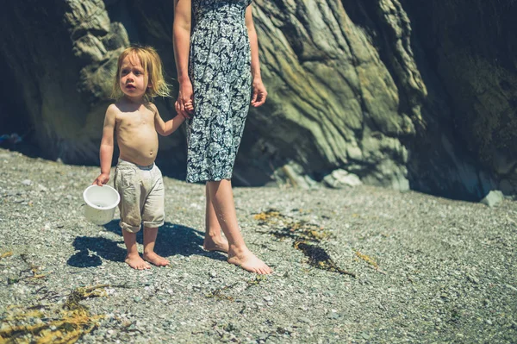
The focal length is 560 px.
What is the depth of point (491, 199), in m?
5.83
